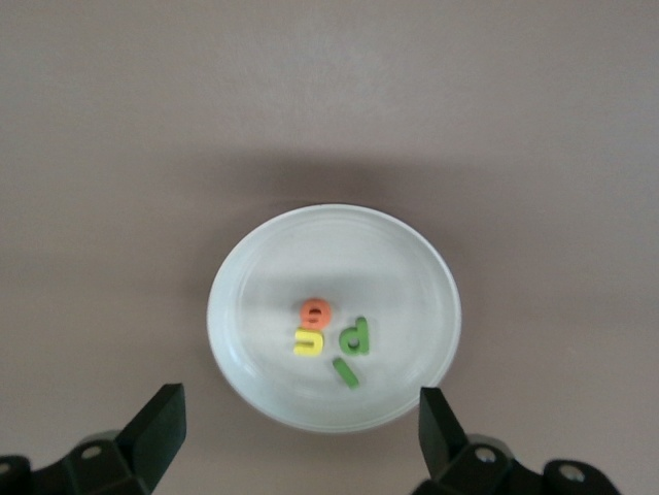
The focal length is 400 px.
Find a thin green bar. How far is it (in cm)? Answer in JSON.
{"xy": [344, 373], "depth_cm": 34.5}
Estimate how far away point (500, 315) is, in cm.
33.3
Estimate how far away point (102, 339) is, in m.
0.349
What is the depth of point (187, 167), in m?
0.304
